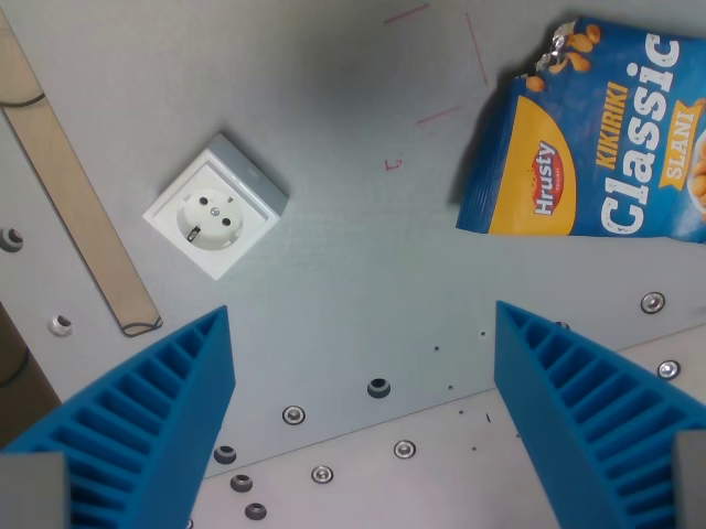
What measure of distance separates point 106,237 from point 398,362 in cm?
17.9

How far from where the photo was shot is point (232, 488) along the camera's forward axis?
16.96 inches

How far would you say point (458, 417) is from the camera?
41.3cm

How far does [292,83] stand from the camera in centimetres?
33.0

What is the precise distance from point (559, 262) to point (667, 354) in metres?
0.09

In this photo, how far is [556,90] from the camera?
1.062ft

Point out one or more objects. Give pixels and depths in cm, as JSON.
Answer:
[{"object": "blue snack bag", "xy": [596, 144], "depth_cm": 33.1}, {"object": "white socket", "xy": [216, 212], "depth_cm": 33.9}, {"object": "grey table", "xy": [364, 252], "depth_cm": 36.8}]

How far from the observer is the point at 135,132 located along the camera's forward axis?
1.107ft

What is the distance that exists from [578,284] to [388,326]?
11.0cm

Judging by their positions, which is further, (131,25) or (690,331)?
(690,331)

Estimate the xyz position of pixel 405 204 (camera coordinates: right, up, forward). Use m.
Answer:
(0.026, 0.036, 0.358)

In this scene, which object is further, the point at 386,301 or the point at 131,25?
the point at 386,301

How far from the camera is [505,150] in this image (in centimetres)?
33.2

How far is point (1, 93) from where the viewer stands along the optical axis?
12.86 inches

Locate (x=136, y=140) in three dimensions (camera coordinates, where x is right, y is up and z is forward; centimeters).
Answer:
(-11.1, 6.6, 33.9)

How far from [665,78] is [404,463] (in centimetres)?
26.7

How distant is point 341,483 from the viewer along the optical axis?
432mm

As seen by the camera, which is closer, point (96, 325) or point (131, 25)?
point (131, 25)
